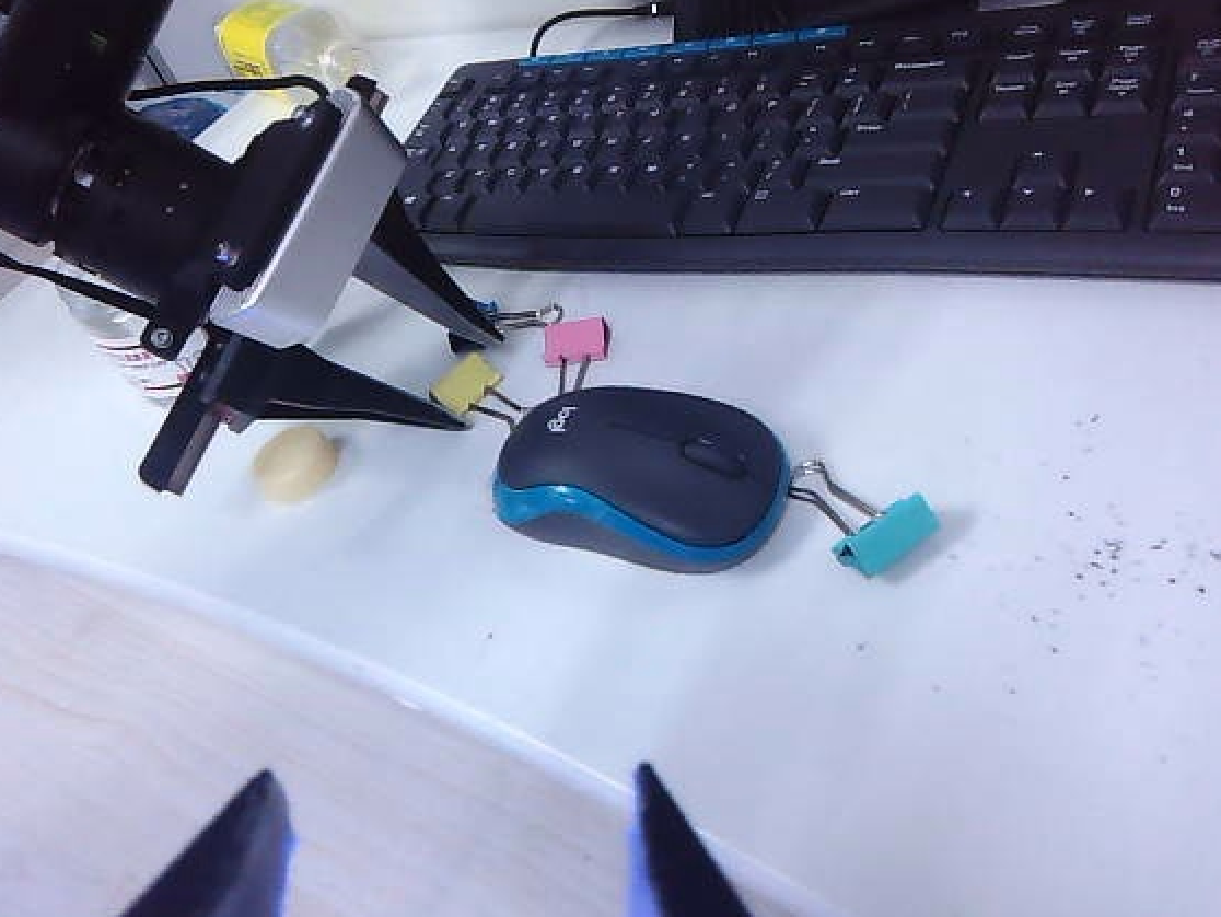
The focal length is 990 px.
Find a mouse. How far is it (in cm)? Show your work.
Position in the image: (655, 478)
Edge pixels: (506, 442), (783, 507)
Span in pixels = √((783 - 506)² + (507 - 442)²) = 285 px
Real span ≈ 8.9 cm
Distance from the camera = focal length · real span / span in pixels = 990 · 8.9 / 285 = 30.9 cm
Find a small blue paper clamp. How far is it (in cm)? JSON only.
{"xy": [867, 548], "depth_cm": 27.5}
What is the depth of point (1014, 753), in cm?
23.4
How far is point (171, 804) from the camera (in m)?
0.381
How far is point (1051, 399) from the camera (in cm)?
30.5
